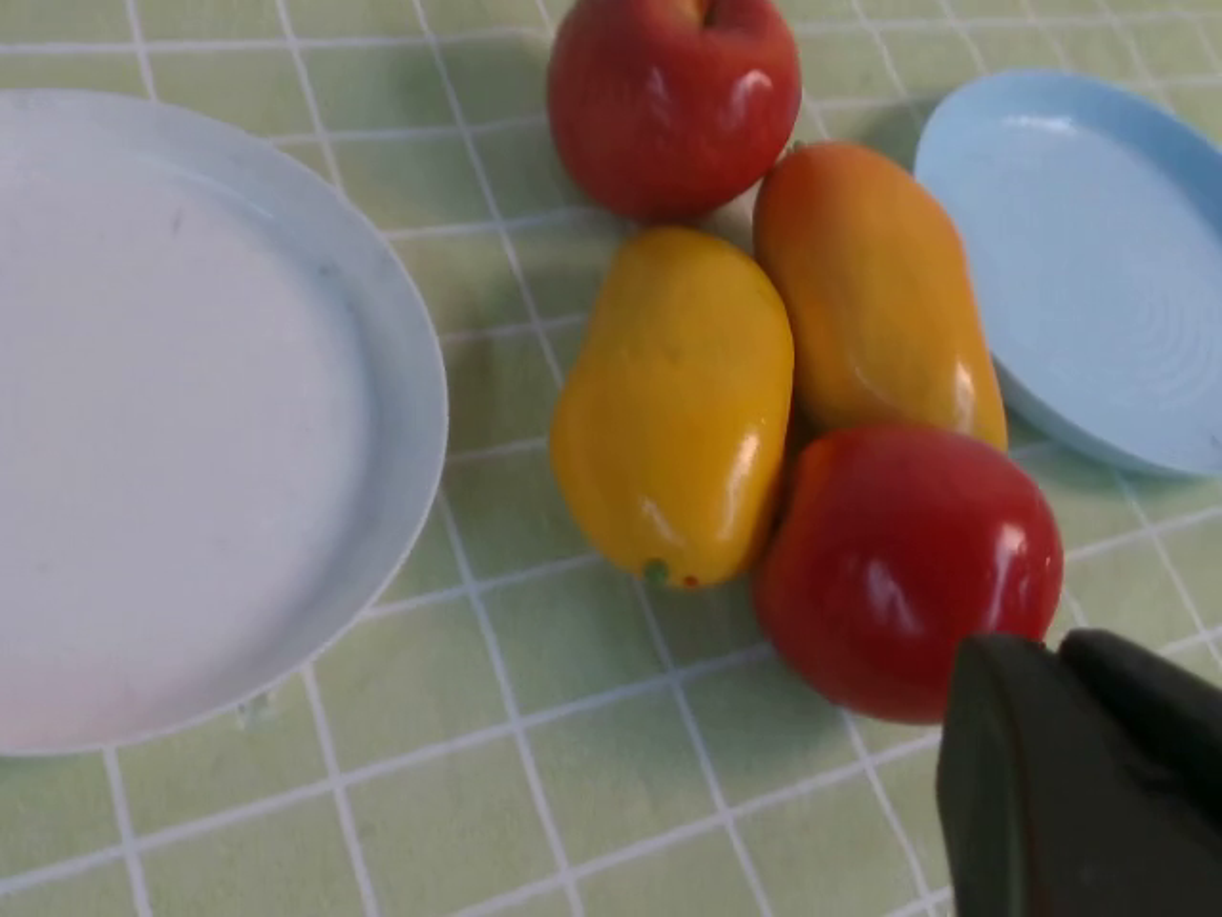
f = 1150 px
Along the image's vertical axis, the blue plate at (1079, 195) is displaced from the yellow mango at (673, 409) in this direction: up.
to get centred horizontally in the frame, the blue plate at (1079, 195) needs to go left.
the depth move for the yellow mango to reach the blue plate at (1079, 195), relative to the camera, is farther
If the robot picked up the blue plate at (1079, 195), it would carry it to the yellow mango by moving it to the left in the frame.
